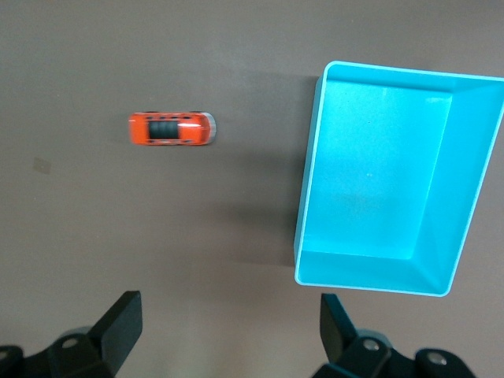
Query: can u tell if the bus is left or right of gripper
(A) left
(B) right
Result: (A) left
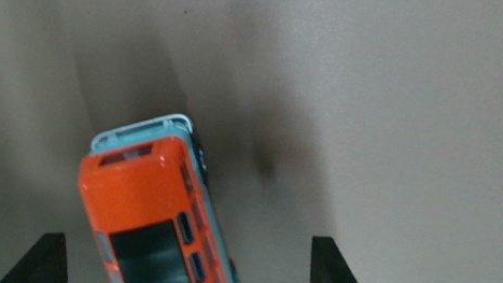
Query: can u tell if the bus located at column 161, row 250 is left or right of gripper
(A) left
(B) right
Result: (A) left
